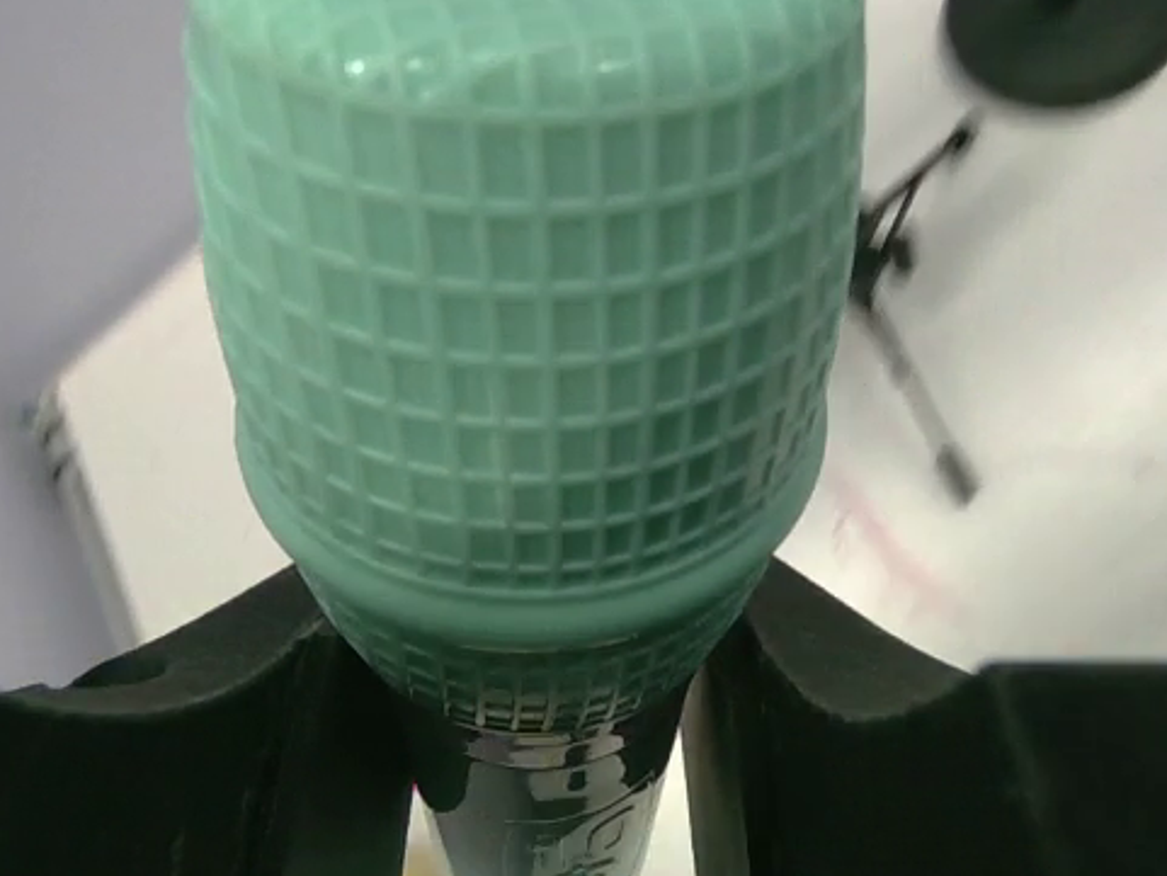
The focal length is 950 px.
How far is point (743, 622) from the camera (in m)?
0.088
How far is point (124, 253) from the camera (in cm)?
62.5
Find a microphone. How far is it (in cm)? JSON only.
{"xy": [525, 61], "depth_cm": 4.9}
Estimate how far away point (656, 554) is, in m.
0.070
